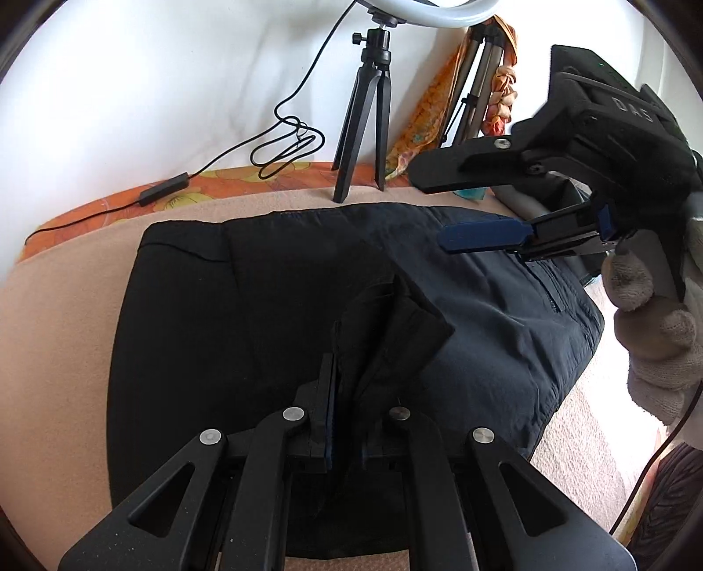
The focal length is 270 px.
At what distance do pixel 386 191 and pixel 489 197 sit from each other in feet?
0.739

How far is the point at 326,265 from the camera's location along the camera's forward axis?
0.193 m

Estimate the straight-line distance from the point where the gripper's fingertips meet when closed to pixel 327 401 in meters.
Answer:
0.049

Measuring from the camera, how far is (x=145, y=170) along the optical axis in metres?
0.263

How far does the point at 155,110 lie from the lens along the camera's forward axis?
0.213 meters

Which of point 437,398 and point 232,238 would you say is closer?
point 437,398

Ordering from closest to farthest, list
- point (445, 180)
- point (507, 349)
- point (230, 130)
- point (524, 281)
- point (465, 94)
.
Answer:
point (445, 180) → point (507, 349) → point (524, 281) → point (230, 130) → point (465, 94)

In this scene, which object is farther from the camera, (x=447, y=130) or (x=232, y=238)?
(x=447, y=130)

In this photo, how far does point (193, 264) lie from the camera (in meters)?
0.167

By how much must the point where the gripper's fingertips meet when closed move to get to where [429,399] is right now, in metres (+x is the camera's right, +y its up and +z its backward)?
(0.048, -0.028, -0.013)

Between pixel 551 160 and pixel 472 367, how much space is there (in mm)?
134

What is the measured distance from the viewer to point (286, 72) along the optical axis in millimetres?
251

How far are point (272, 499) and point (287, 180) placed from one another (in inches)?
13.21

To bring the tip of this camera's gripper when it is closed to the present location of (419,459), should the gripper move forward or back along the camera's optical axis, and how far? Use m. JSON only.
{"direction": "back", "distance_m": 0.073}

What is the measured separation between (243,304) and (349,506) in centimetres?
13.0

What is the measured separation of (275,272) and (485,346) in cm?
16.0

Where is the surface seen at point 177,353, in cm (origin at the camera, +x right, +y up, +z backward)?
(-9.1, -3.3, -12.3)

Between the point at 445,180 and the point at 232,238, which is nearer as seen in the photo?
the point at 445,180

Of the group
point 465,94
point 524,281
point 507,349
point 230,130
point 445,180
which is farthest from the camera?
point 465,94

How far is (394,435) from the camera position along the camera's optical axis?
0.241ft

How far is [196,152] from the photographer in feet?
0.937

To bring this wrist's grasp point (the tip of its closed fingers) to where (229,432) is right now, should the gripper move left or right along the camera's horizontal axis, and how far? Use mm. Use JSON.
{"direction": "left", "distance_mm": 53}

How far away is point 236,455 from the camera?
0.064m

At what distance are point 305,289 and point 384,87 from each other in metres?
0.236

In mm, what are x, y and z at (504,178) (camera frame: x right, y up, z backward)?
(58, 42, -81)

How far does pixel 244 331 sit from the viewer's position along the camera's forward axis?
0.478 feet

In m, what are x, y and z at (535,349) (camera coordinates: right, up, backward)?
(0.154, -0.047, -0.177)
